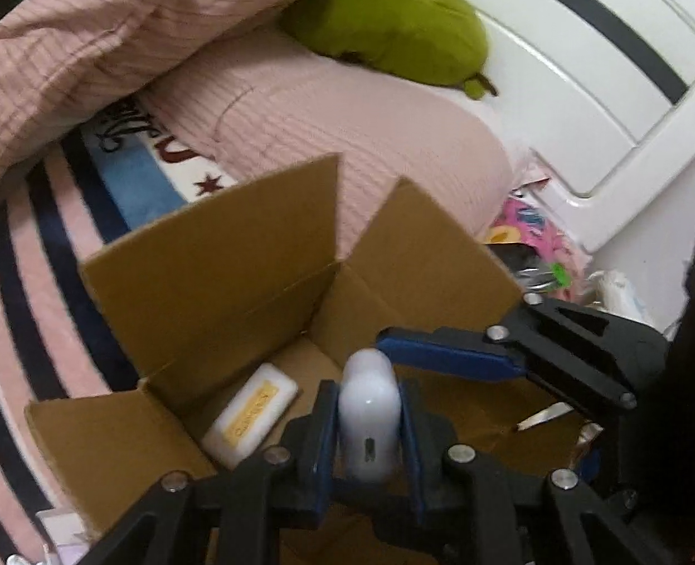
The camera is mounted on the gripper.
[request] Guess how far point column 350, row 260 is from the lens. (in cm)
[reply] roughly 20.5 cm
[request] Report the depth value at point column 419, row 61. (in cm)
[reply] roughly 41.8 cm
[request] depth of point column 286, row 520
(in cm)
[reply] roughly 6.6 cm
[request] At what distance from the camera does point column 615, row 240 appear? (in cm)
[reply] roughly 55.3 cm
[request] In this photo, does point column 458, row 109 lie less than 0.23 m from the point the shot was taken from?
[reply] nope
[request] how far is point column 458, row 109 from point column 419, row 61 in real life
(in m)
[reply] roughly 0.097 m
